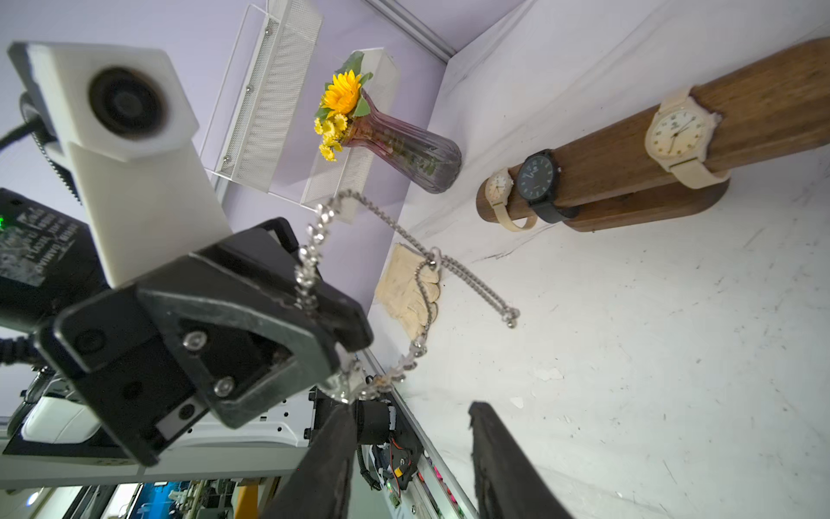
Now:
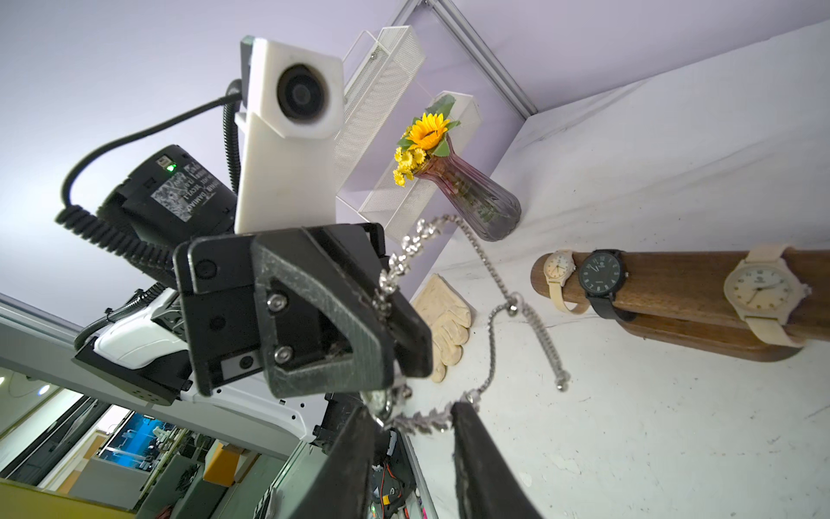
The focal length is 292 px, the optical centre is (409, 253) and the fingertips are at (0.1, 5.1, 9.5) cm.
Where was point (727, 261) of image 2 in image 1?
[644, 120]
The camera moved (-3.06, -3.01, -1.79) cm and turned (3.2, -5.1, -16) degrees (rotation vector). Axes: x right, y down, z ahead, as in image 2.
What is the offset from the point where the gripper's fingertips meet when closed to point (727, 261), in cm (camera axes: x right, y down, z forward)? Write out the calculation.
Match in image 1: (644, 120)
Lens distortion: small, but non-square pixels can throw off triangulation
Depth ≈ 20.8 cm
Right of the camera = (x - centre x) · depth / focal length = (727 - 409) · 20.8 / 292 = 22.7 cm
Down from the camera = (y - centre y) · depth / focal length = (261 - 253) · 20.8 / 292 = 0.6 cm
From the fingertips = (right, down, depth) - fingertips = (22.7, 0.6, 20.8) - (0.1, 5.1, 9.5) = (22.6, -4.5, 11.3) cm
If I closed now, would that point be between the fingertips? no
